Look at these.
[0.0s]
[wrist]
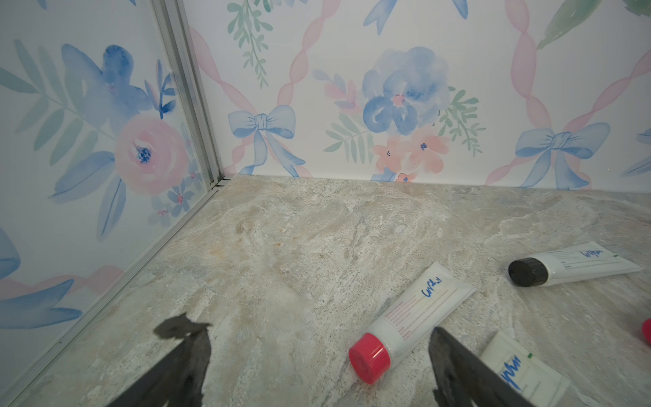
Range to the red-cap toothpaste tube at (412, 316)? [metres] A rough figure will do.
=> 0.20 m
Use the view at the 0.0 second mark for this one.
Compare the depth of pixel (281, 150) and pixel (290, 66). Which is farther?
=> pixel (281, 150)
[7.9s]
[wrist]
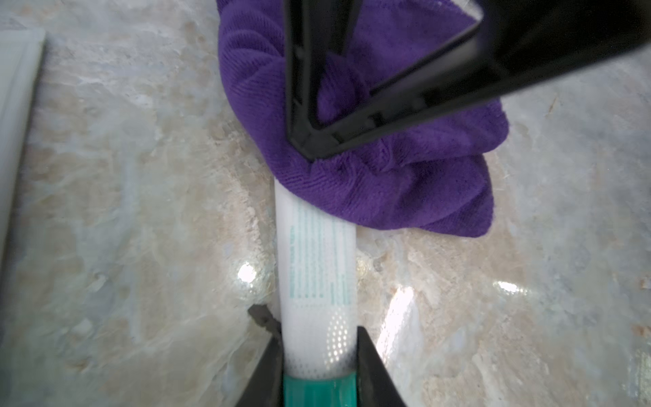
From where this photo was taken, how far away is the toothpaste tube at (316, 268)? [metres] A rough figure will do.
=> 0.09 m
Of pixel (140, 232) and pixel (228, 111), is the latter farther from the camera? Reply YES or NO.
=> YES
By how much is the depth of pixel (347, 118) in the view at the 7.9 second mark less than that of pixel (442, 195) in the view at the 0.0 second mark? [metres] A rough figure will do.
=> 0.33 m
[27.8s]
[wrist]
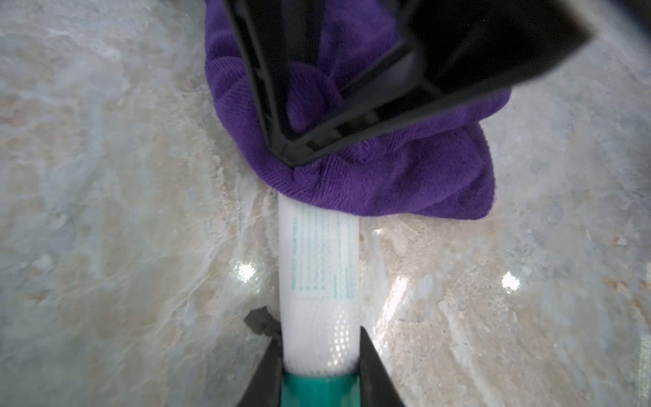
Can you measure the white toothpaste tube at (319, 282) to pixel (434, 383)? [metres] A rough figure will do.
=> 0.08 m
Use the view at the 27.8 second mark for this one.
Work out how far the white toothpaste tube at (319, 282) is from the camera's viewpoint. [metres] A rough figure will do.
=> 0.08 m
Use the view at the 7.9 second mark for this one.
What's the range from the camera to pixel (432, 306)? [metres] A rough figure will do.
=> 0.12 m
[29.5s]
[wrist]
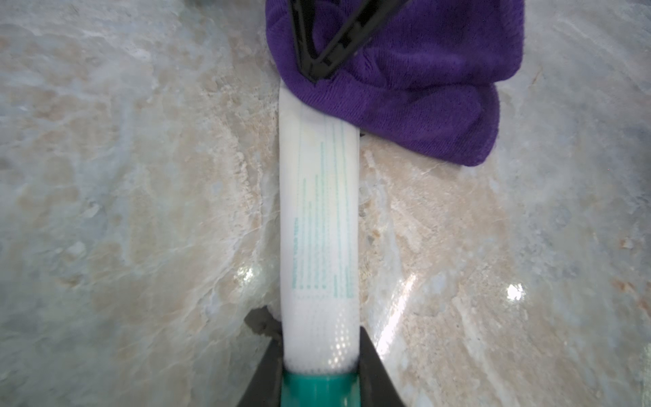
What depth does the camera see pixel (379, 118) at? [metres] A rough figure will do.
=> 0.12 m
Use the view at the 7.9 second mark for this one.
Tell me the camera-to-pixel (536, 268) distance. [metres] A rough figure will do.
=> 0.14 m
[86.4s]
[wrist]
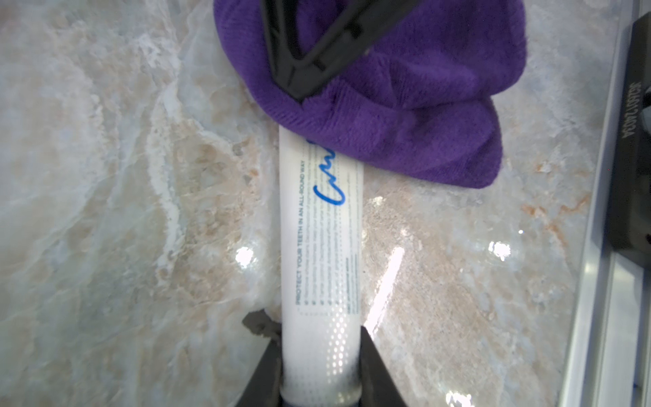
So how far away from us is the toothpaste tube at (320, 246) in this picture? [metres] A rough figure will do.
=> 0.09 m
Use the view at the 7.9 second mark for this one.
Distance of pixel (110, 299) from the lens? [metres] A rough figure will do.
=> 0.09 m
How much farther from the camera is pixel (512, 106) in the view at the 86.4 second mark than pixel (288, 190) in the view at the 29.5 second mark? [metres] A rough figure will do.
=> 0.05 m
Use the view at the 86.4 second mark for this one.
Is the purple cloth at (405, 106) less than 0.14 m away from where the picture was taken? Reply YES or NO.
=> YES
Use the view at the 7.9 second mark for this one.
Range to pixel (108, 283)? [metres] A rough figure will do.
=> 0.09 m
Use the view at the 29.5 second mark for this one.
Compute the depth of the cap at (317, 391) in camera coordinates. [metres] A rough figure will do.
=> 0.07 m
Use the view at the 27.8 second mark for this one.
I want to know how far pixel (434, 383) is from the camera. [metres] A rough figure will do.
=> 0.10 m
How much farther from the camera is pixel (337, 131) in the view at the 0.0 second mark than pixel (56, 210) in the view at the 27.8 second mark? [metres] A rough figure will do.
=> 0.36 m
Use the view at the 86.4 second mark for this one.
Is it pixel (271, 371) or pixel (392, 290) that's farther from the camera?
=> pixel (392, 290)
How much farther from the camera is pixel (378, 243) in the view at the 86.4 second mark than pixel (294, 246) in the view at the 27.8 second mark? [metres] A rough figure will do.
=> 0.03 m
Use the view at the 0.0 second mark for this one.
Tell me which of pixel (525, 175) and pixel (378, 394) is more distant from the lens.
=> pixel (525, 175)
